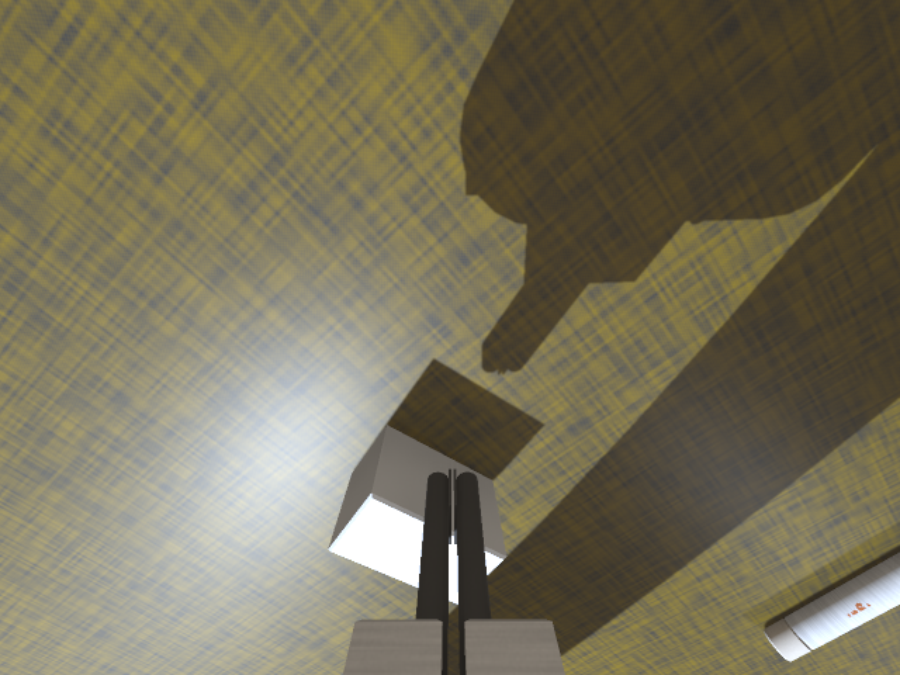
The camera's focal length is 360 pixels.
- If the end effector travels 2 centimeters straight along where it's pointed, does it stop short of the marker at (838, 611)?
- yes
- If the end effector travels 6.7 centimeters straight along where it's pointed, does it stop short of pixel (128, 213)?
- no
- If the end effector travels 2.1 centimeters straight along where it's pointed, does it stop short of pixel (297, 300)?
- yes
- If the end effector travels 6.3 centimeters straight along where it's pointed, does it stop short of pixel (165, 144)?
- no
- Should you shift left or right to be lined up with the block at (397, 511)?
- My answer: left.
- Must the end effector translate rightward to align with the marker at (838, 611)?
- yes
